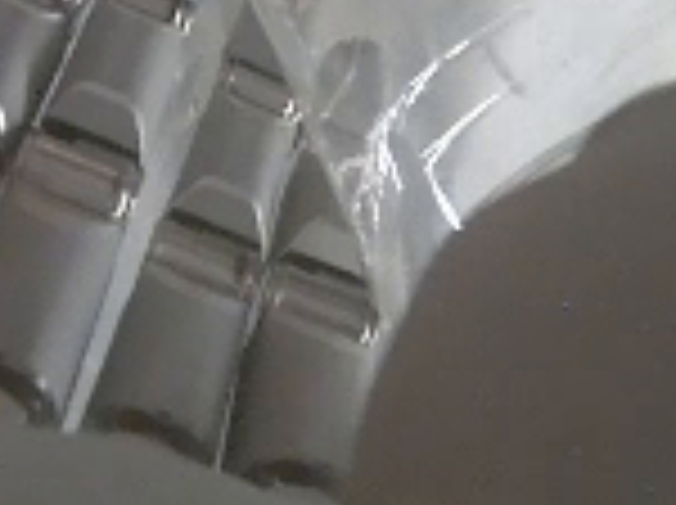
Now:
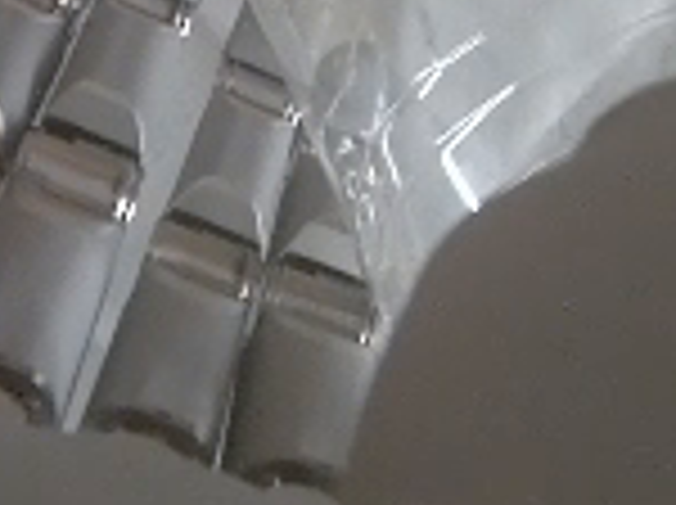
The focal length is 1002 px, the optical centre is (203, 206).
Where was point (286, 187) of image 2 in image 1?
moved
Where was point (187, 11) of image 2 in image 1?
moved
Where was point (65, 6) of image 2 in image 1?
moved
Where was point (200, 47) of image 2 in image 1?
moved
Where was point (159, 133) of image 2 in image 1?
moved
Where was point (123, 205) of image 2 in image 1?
moved
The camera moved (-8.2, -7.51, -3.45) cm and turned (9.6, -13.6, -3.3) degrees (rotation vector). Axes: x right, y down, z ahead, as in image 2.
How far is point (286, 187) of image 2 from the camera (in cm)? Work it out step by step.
Match in image 1: it moved, so can't triangulate
Depth by eye ≈ 13.7 cm
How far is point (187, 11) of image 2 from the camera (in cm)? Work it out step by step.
Match in image 1: it moved, so can't triangulate
Depth by eye ≈ 13.7 cm
